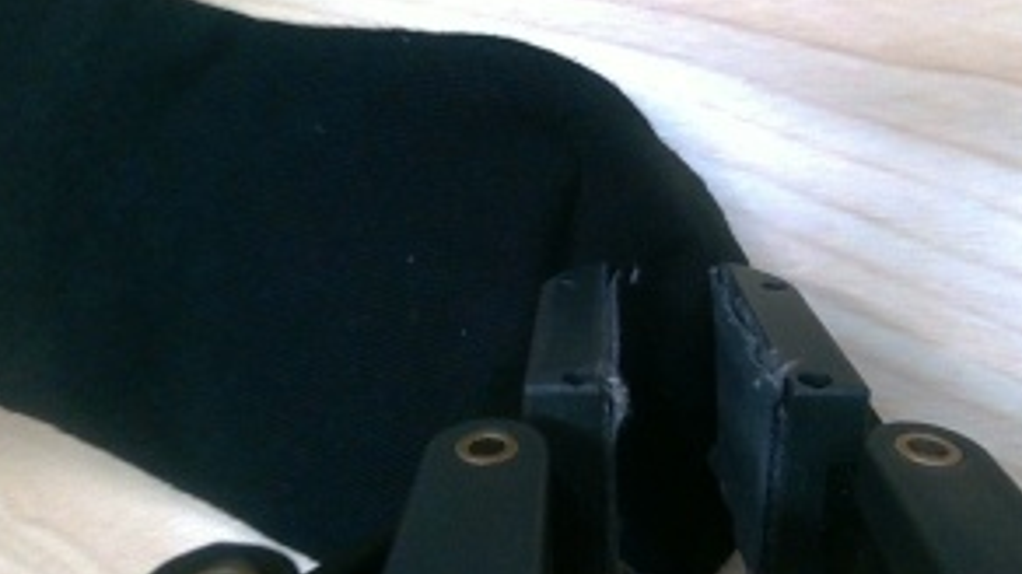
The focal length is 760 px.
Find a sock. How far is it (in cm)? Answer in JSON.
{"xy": [215, 218], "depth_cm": 12.5}
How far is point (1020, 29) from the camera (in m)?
0.12
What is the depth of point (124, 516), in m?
0.13
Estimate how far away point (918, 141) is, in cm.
11.6
